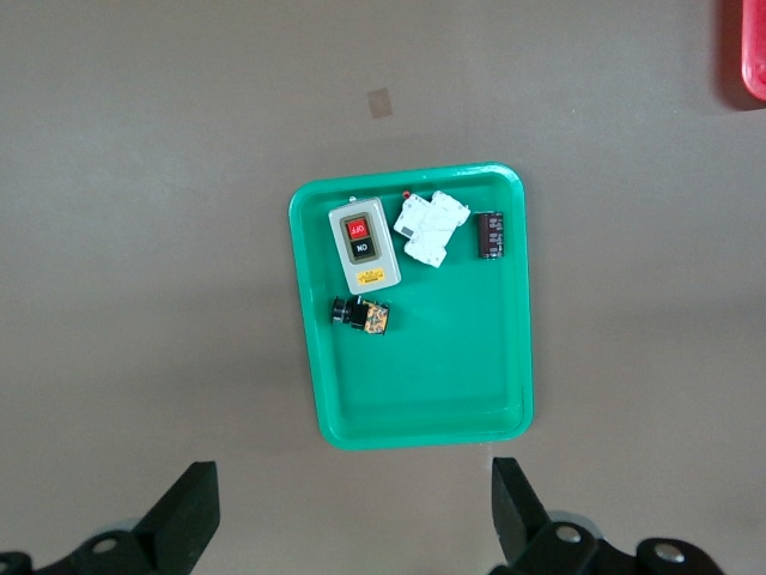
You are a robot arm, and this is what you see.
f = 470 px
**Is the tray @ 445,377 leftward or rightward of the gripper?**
right

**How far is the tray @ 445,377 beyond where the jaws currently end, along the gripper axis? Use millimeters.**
414 mm

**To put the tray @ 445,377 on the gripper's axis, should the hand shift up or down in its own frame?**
down

